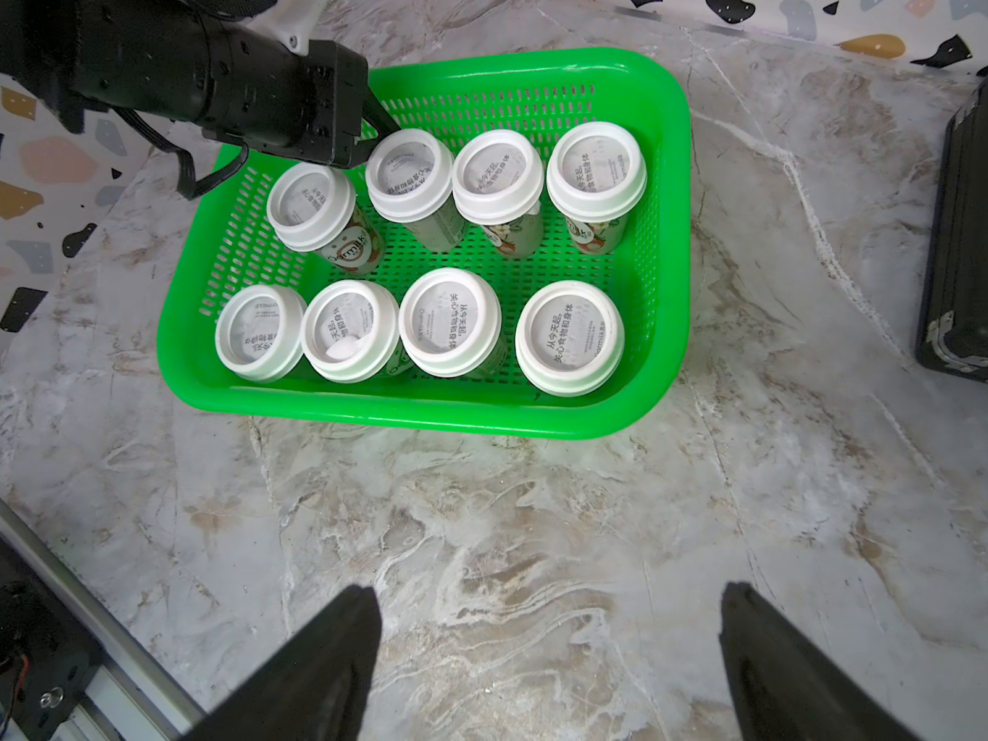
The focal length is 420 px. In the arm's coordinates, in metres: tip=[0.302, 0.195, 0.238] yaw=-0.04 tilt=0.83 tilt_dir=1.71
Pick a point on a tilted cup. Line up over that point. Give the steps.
Tilted cup: pixel (349, 248)
Where the gripper would land: (611, 553)
Gap right in the picture ≈ -0.210 m
Gap up in the picture ≈ 0.226 m
Picture right, in the arm's axes = (cos(yaw), sin(yaw)) = (cos(-0.04), sin(-0.04)) = (0.999, -0.040)
Picture up, in the arm's axes = (-sin(yaw), cos(yaw)) = (0.040, 0.999)
Move = gap right · picture right + gap up · picture up = -0.210 · (0.999, -0.040) + 0.226 · (0.040, 0.999) = (-0.201, 0.234) m
New position = tip + move = (0.302, 0.195) + (-0.201, 0.234) = (0.101, 0.429) m
Distance to move = √((-0.201)² + 0.234²) = 0.308 m
Lined up before moving (within 0.02 m)? 0.308 ≥ 0.02, so no
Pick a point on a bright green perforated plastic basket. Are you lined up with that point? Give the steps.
Bright green perforated plastic basket: pixel (427, 412)
Where the gripper would land: (611, 553)
Gap right in the picture ≈ -0.101 m
Gap up in the picture ≈ 0.077 m
Picture right, in the arm's axes = (cos(yaw), sin(yaw)) = (cos(-0.04), sin(-0.04)) = (0.999, -0.040)
Picture up, in the arm's axes = (-sin(yaw), cos(yaw)) = (0.040, 0.999)
Move = gap right · picture right + gap up · picture up = -0.101 · (0.999, -0.040) + 0.077 · (0.040, 0.999) = (-0.098, 0.081) m
New position = tip + move = (0.302, 0.195) + (-0.098, 0.081) = (0.204, 0.276) m
Distance to move = √((-0.098)² + 0.081²) = 0.127 m
Lined up (within 0.02 m)? 0.127 ≥ 0.02, so no
